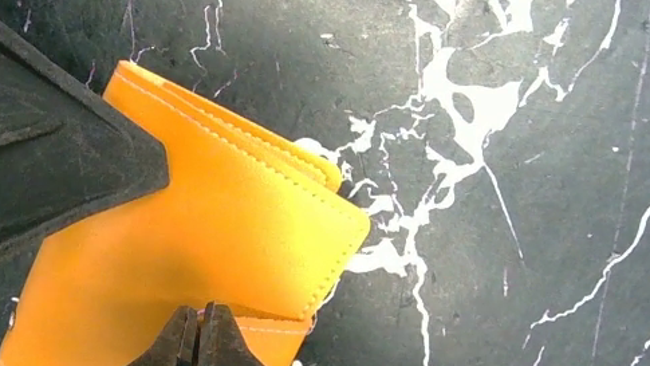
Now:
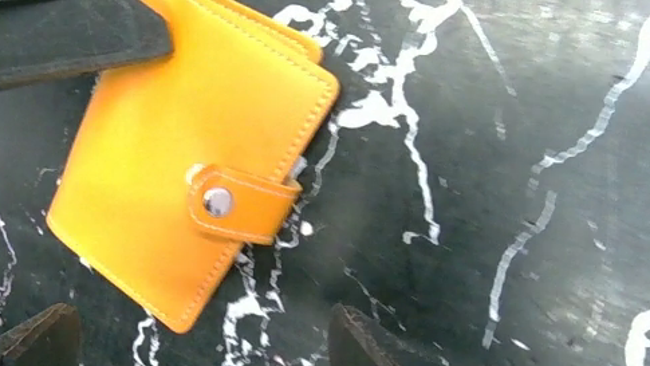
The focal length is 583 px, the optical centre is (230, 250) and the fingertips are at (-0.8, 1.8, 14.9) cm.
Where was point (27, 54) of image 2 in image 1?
[3, 208]
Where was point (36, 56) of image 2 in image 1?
[15, 211]
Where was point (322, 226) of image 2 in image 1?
[314, 365]
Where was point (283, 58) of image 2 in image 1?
[306, 193]
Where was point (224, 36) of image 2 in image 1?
[233, 163]
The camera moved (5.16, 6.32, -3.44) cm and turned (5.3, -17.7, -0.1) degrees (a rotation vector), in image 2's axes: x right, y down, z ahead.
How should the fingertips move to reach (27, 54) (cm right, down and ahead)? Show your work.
In image 1: (3, 208)
Lens distortion: small
Corrected for the turn = (3, 208) rotated by (-5.3, 17.7, 0.1) degrees = (194, 263)
Disparity in y = 263 - 54 = 209 px
Pixels from centre = 263 - 250 = 13 px
Depth = (focal length * move down - pixels from centre * move ahead) / disparity = (583 * 6.32 - 13 * (-3.44)) / 209 = (3684.56 - (-44.72)) / 209 = 3729.28 / 209 = 17.8 cm
Right of the camera = (x - centre x) * depth / focal length = (27 - 230) * 17.8 / 583 = -6.2 cm
Down from the camera = (y - centre y) * depth / focal length = (54 - 250) * 17.8 / 583 = -6.0 cm
Offset = (right, down, depth) - fingertips = (-6.2, -6.0, 17.8) - (-0.8, 1.8, 14.9) = (-5.4, -7.8, 2.9) cm
Between the fingers? no
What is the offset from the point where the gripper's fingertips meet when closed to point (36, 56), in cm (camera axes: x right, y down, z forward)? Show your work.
In image 1: (15, 211)
Lens distortion: small
Corrected for the turn = (15, 211) rotated by (-5.3, 17.7, 0.1) degrees = (204, 266)
Disparity in y = 266 - 56 = 210 px
Pixels from centre = 266 - 250 = 16 px
Depth = (focal length * move down - pixels from centre * move ahead) / disparity = (583 * 6.32 - 16 * (-3.44)) / 210 = (3684.56 - (-55.04)) / 210 = 3739.6 / 210 = 17.8 cm
Right of the camera = (x - centre x) * depth / focal length = (36 - 230) * 17.8 / 583 = -5.9 cm
Down from the camera = (y - centre y) * depth / focal length = (56 - 250) * 17.8 / 583 = -5.9 cm
Offset = (right, down, depth) - fingertips = (-5.9, -5.9, 17.8) - (-0.8, 1.8, 14.9) = (-5.1, -7.7, 2.9) cm
Between the fingers? no
